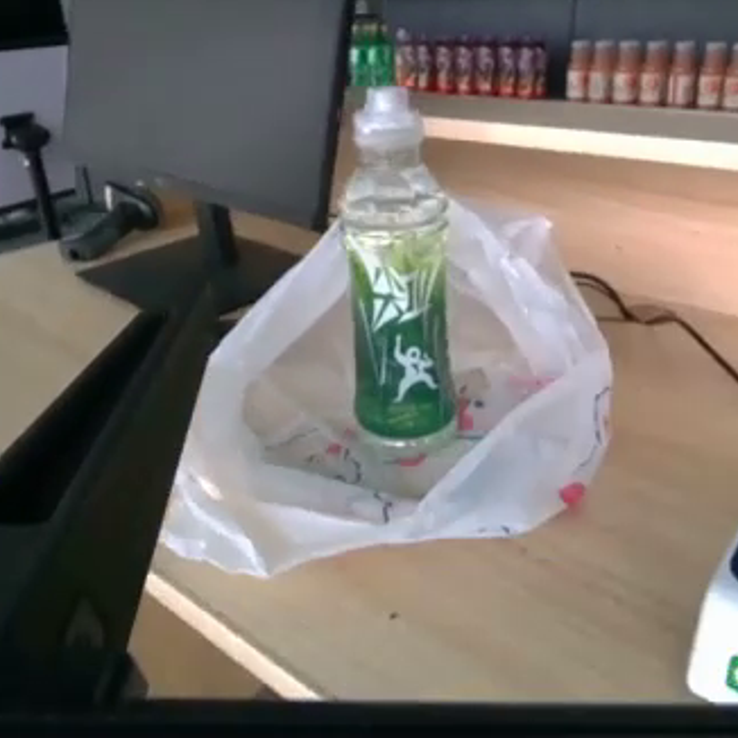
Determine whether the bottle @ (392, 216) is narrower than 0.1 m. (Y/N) Y
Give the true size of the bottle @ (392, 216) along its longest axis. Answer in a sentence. It's about 0.227 m long.
